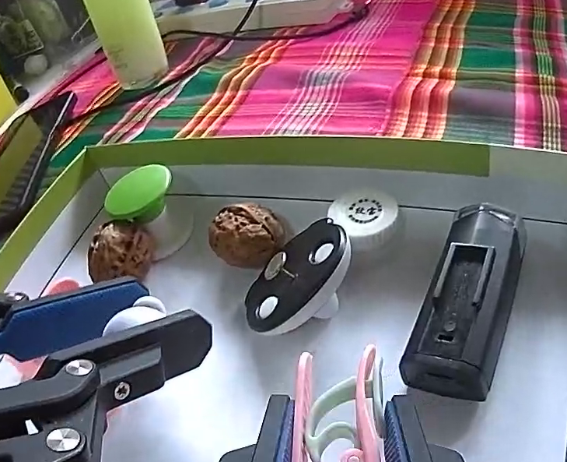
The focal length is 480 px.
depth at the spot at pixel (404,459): 3.3 inches
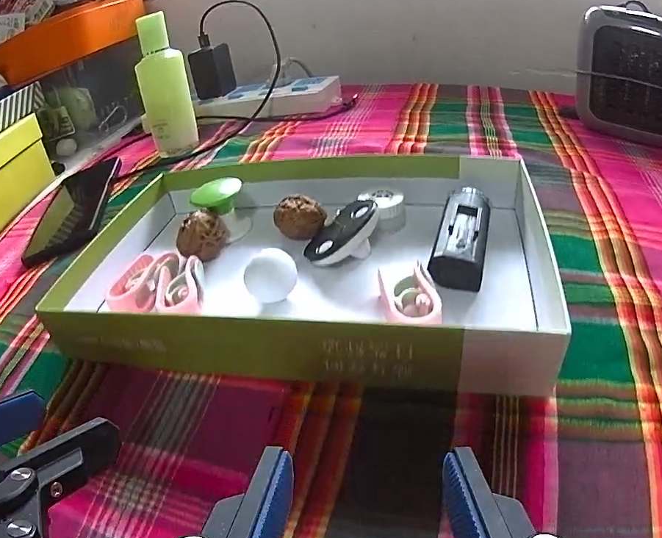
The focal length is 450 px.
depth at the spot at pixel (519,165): 9.7 inches
